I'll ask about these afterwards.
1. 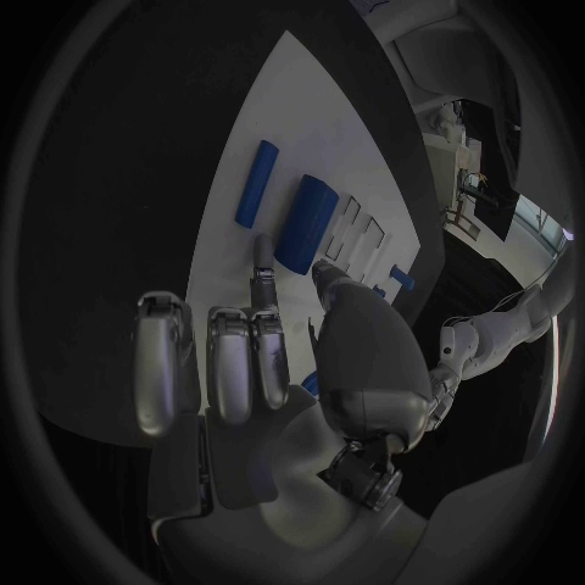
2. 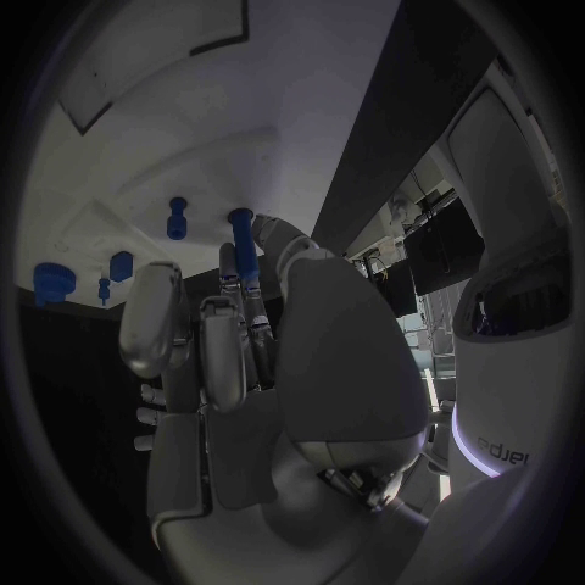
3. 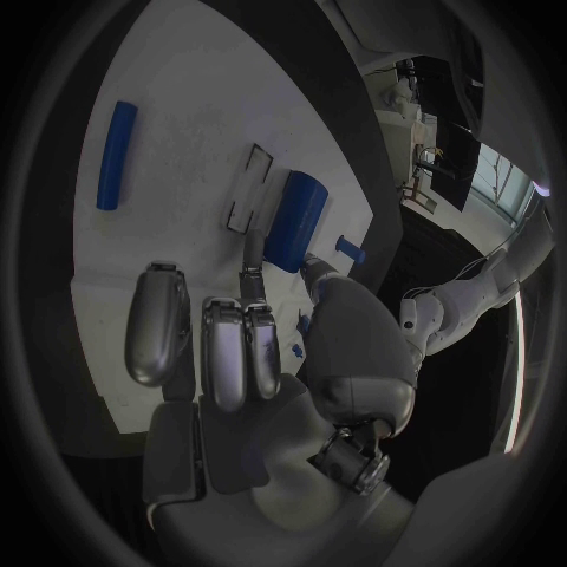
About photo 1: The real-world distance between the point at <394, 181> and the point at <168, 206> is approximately 25 centimeters.
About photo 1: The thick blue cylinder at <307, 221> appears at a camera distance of 11 centimeters.
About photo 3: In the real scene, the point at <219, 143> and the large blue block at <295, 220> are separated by 7 centimeters, point to point.
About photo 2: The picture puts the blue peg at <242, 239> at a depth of 13 centimeters.
